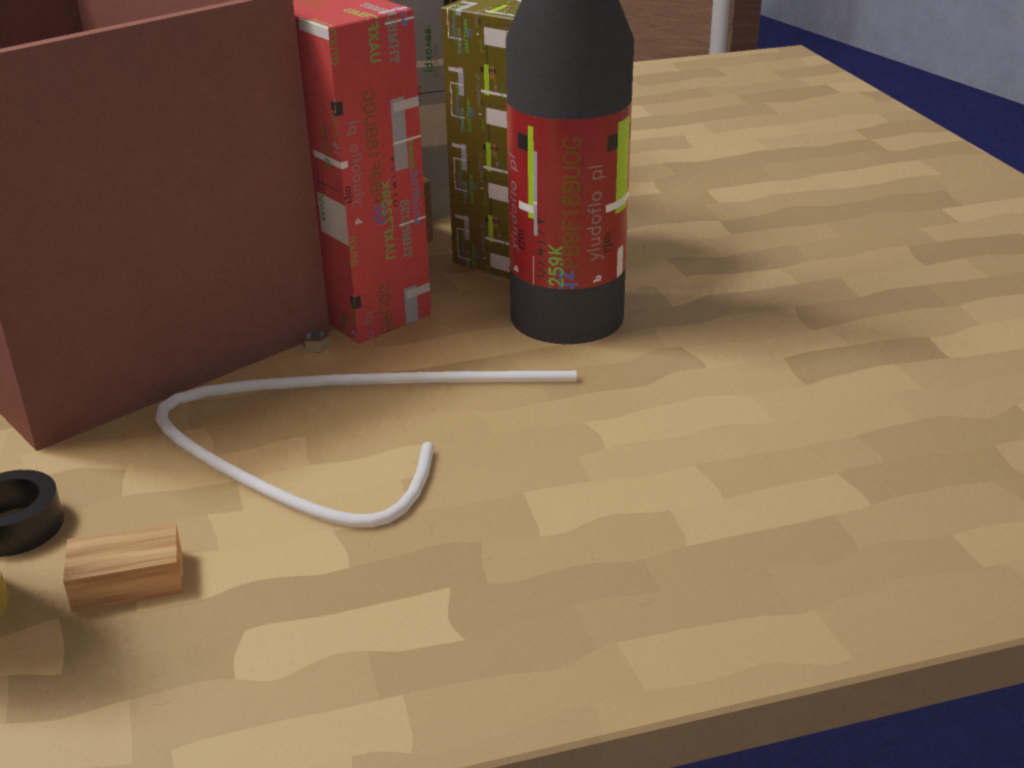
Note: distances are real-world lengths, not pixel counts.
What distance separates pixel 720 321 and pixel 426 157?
0.271 meters

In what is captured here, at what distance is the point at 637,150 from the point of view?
3.476 feet

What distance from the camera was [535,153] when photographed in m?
0.706

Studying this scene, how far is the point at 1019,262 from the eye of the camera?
85.8 cm

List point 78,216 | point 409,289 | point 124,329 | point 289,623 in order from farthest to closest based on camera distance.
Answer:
point 409,289 > point 124,329 > point 78,216 > point 289,623

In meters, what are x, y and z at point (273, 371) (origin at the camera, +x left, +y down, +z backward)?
(0.149, -0.008, -0.745)

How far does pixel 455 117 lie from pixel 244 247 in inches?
7.20

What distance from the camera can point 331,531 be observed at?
0.609m

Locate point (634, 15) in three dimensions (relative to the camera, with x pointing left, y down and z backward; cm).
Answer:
(-21.0, -63.0, -203.6)

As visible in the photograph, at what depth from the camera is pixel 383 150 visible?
2.373 feet

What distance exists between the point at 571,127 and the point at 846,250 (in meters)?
0.288

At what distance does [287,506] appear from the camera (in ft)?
2.053

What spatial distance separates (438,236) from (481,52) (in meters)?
0.177

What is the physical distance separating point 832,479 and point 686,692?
180 millimetres

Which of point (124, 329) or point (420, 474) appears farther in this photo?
point (124, 329)

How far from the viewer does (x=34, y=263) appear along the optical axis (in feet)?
2.069

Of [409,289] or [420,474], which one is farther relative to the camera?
[409,289]

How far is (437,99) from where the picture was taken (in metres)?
0.890

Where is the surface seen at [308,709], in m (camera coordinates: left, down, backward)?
(0.087, 0.139, -0.507)

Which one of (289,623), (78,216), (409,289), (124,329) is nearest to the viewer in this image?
(289,623)

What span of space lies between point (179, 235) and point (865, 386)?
16.34 inches

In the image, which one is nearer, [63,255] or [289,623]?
[289,623]

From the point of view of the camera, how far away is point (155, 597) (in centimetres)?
56.8
